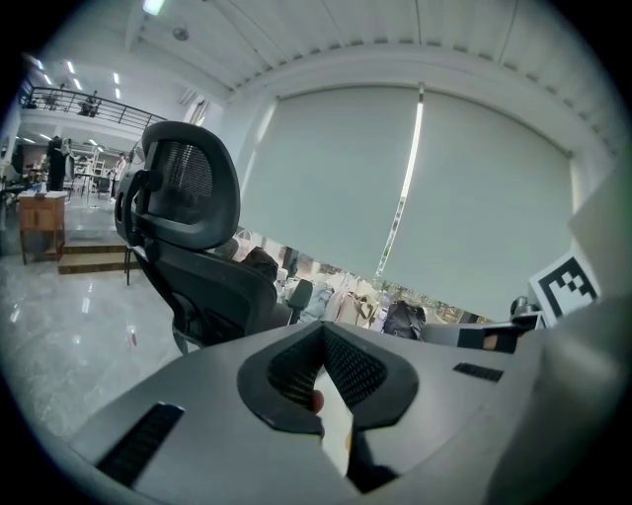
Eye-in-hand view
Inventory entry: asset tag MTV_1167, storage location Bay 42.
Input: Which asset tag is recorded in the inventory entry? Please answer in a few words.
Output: Asset tag MTV_1167
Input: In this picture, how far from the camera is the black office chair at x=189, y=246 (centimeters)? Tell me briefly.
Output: Maybe 17.4 cm.
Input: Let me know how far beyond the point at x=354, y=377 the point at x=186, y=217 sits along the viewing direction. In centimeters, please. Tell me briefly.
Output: The point at x=186, y=217 is farther by 11.5 cm.
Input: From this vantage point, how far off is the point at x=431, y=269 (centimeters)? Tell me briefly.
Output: I'd estimate 88.3 cm.
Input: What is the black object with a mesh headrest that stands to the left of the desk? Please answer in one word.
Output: Chair
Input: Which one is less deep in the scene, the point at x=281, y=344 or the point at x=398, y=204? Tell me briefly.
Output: The point at x=281, y=344, it seems.
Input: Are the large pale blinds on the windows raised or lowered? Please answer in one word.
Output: Lowered
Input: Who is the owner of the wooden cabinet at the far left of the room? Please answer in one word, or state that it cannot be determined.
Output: Indeterminable
